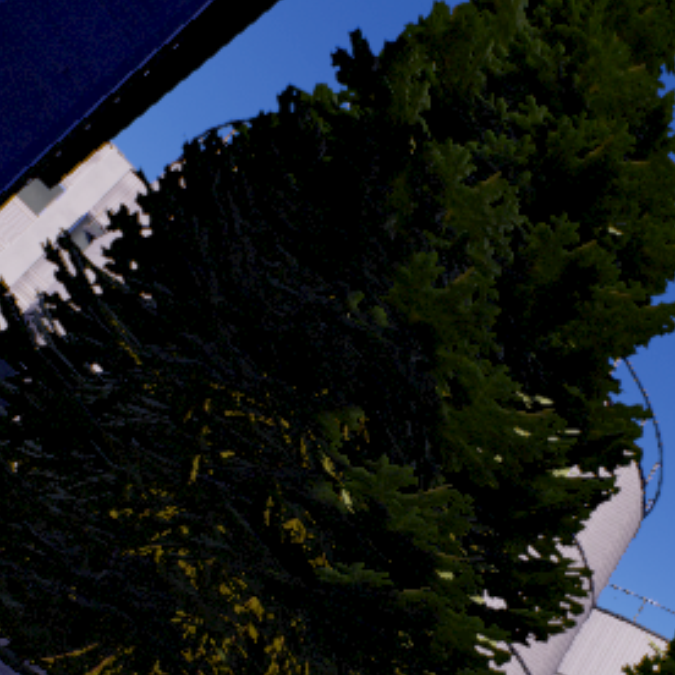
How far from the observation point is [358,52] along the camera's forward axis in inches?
381

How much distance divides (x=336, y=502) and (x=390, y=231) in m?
2.60

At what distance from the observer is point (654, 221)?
13781 mm

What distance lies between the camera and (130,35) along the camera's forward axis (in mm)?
4063

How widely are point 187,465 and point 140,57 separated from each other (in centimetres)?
377

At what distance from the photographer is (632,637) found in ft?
88.8

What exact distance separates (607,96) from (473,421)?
4455mm

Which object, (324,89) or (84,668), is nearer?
(84,668)

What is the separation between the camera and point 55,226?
30876 millimetres

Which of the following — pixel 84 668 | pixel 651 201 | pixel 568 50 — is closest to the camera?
pixel 84 668

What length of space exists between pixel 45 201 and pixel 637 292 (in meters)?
24.6

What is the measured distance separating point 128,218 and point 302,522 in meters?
3.25

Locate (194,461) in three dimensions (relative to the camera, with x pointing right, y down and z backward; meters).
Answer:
(-1.27, 1.16, -7.03)

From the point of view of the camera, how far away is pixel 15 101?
375 centimetres

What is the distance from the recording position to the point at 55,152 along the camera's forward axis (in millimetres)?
13803

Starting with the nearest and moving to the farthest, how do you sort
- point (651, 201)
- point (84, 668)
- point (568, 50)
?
point (84, 668)
point (568, 50)
point (651, 201)

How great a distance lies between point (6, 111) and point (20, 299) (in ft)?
92.8

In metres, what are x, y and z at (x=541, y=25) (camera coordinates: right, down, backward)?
(2.64, -3.81, -10.72)

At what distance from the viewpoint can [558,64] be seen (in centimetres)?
962

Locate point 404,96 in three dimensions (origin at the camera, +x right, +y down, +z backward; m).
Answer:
(0.77, -2.50, -9.16)

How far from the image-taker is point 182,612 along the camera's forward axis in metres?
5.93

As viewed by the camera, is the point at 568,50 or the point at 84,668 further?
the point at 568,50
